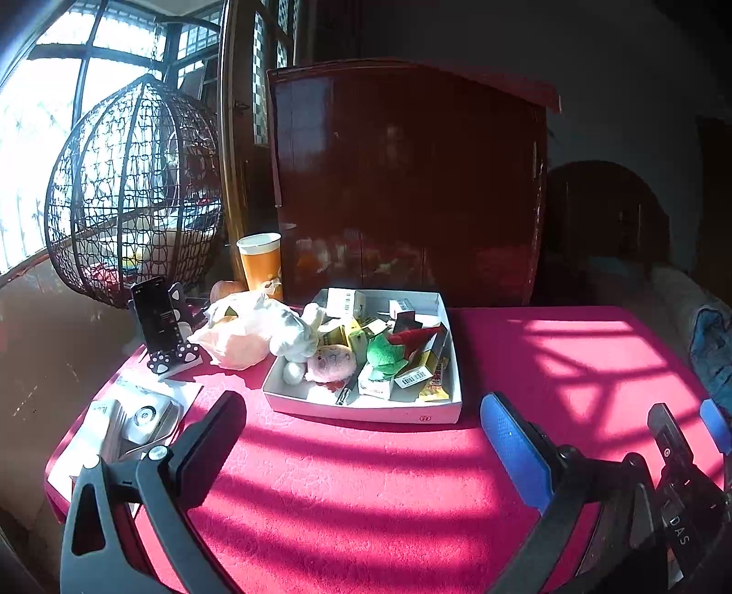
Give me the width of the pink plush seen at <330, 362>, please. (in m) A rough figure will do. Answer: Around 0.07 metres across.
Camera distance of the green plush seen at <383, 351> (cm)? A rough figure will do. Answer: The green plush seen at <383, 351> sits about 35 centimetres away.
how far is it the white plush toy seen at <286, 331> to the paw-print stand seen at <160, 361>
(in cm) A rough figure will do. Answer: ~26 centimetres
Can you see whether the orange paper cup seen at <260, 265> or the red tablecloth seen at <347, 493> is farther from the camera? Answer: The orange paper cup lies farther out.
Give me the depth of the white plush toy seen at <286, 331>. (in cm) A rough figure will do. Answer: Approximately 37 centimetres.
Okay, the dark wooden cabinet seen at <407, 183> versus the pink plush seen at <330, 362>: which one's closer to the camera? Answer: It looks like the pink plush is nearer.
